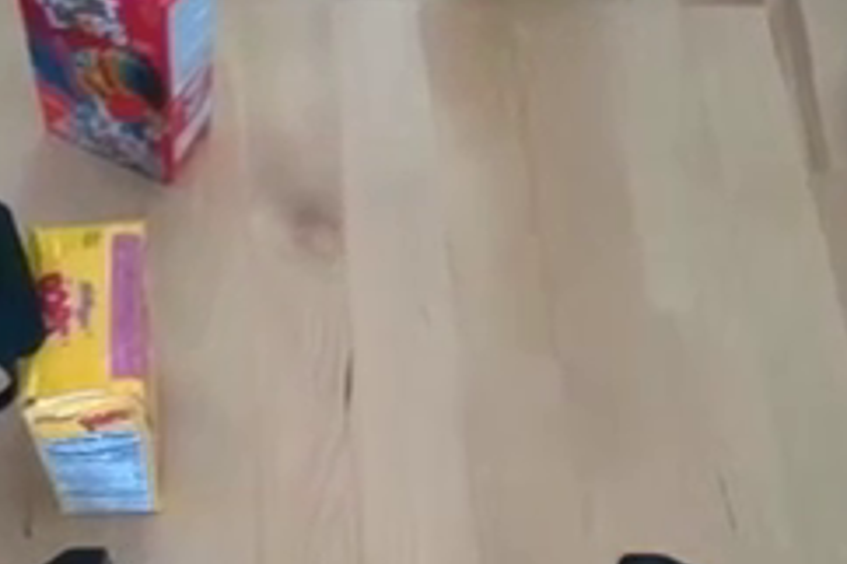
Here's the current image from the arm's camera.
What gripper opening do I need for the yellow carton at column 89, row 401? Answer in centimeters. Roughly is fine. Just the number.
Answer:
4
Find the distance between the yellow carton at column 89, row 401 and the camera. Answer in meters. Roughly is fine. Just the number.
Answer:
0.37
